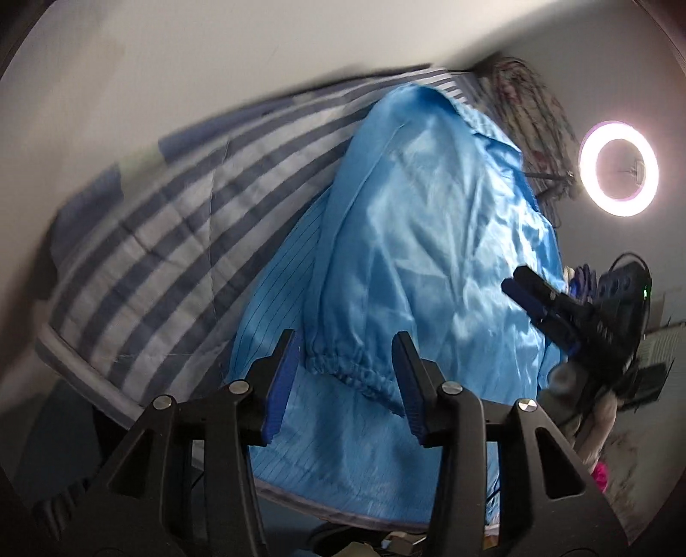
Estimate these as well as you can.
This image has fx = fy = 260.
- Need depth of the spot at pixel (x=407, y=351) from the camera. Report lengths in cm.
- Roughly 9.6 cm from the viewpoint.
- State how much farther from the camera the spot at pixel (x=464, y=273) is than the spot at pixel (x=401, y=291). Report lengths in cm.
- It's 5.3 cm farther away.
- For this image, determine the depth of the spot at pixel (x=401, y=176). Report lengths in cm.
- Maybe 24.3 cm.
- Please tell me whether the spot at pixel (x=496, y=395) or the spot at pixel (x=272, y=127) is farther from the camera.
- It would be the spot at pixel (x=496, y=395).
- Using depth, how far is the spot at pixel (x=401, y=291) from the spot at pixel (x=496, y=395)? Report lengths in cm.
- approx 23.0 cm
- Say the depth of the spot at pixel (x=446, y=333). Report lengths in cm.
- Looks like 22.7 cm.
